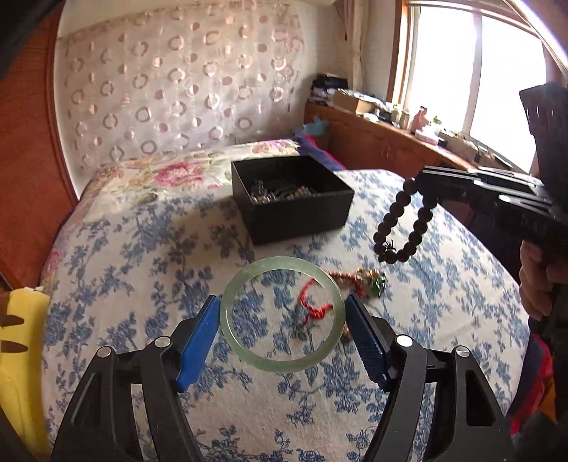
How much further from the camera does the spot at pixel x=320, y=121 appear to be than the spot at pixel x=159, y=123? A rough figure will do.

roughly 0.3 m

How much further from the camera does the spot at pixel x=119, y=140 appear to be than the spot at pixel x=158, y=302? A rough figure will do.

roughly 1.2 m

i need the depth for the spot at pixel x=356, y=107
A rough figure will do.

roughly 1.5 m

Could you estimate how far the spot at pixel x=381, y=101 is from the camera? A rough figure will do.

roughly 1.5 m

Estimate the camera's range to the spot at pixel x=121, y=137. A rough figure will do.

roughly 1.4 m

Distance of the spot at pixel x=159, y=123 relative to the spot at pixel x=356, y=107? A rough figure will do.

roughly 1.7 m

